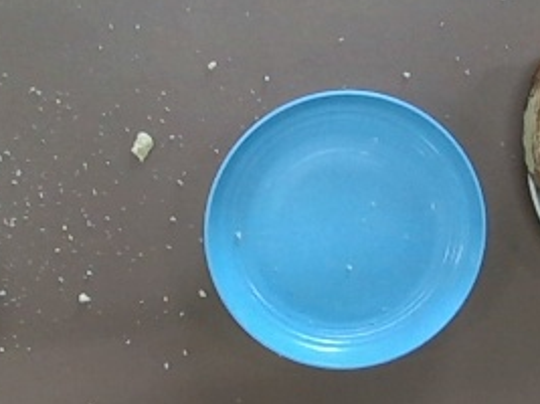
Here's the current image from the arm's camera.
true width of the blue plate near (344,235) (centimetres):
19.6
